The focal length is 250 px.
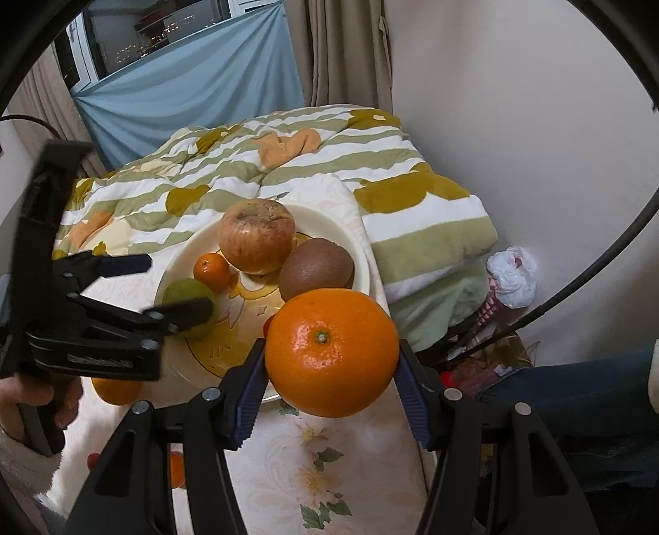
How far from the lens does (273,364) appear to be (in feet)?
0.303

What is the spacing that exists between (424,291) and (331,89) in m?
1.123

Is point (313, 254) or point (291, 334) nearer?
point (291, 334)

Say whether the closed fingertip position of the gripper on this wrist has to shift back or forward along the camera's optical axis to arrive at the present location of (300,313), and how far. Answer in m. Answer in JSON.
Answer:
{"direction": "back", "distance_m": 0.031}

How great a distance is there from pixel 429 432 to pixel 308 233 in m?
0.221

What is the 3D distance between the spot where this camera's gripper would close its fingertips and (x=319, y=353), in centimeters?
4.4

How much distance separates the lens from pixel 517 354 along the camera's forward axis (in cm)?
54.7

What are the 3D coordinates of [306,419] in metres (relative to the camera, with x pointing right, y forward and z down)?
(-0.018, 0.170, 0.104)

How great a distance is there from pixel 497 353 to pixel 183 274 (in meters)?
0.772

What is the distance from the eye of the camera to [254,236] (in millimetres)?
189

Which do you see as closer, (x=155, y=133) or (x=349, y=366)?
(x=349, y=366)

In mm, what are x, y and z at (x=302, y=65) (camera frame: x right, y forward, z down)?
(-130, 886, -1044)

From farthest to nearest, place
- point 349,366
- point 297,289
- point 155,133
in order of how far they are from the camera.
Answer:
point 155,133, point 297,289, point 349,366

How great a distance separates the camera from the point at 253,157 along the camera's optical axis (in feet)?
2.132

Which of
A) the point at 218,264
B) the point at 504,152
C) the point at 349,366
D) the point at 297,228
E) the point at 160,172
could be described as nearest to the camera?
the point at 349,366

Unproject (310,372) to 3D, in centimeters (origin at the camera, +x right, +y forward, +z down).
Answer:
(-0.7, 8.6, 3.2)

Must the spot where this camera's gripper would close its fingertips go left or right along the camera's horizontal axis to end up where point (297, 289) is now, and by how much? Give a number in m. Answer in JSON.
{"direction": "left", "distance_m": 0.026}

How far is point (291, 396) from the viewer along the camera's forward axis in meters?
0.090

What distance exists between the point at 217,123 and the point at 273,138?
0.739 meters

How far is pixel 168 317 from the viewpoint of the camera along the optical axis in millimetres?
118

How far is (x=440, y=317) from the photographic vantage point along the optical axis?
521 mm

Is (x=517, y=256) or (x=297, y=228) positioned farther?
(x=517, y=256)

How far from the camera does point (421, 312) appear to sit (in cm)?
49.1

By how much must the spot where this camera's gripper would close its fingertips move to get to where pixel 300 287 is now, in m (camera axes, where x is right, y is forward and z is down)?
(-0.024, 0.064, -0.032)

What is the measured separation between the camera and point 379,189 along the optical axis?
1.530 feet

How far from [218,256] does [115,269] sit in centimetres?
10.0

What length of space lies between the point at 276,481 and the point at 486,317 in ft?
2.258
